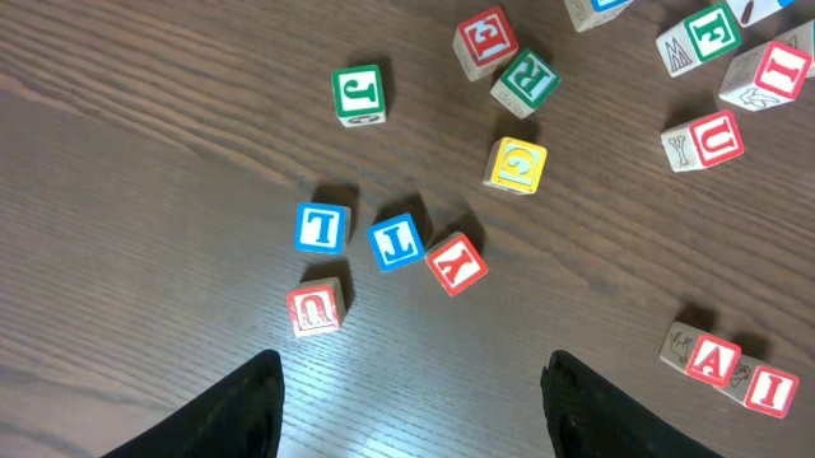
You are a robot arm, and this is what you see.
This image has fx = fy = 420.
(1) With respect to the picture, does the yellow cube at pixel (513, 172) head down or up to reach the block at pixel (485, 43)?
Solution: Up.
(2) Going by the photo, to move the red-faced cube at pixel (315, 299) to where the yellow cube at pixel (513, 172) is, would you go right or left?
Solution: Right.
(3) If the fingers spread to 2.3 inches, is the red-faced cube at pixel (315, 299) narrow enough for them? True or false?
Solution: True.
